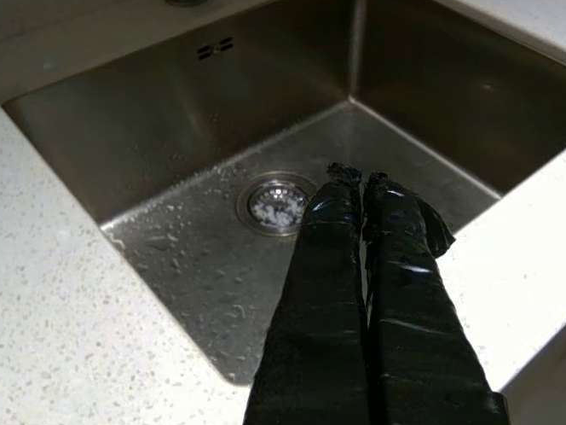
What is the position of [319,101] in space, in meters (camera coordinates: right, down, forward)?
(0.054, -0.163, 0.829)

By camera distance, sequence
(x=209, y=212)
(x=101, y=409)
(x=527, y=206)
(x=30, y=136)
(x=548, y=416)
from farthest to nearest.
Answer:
1. (x=548, y=416)
2. (x=209, y=212)
3. (x=30, y=136)
4. (x=527, y=206)
5. (x=101, y=409)

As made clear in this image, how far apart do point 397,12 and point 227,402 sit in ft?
1.954

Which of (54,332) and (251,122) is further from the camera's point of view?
(251,122)

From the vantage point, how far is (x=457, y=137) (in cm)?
75.1

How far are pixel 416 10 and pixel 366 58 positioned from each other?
11.8 centimetres

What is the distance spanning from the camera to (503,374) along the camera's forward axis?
327 mm

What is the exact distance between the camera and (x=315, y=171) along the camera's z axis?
76.9 cm

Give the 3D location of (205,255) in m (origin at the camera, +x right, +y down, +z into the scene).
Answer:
(-0.092, 0.052, 0.665)

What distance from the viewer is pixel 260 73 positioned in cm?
73.2

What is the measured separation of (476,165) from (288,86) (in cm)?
27.8

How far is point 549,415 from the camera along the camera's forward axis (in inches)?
35.80

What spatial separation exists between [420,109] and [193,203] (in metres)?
0.343

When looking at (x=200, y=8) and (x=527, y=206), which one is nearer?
(x=527, y=206)

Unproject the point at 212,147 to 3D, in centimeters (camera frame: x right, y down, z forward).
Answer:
(-9.3, -8.5, 74.4)

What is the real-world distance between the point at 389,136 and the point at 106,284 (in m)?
0.547

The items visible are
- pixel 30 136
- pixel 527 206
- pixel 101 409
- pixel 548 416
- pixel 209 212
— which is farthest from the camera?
pixel 548 416

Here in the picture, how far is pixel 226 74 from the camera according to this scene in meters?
0.697

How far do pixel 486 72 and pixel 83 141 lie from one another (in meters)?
0.478

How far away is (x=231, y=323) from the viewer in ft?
1.969

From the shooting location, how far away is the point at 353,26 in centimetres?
79.1

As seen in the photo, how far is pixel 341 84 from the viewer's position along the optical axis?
2.758ft

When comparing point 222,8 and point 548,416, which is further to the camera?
point 548,416
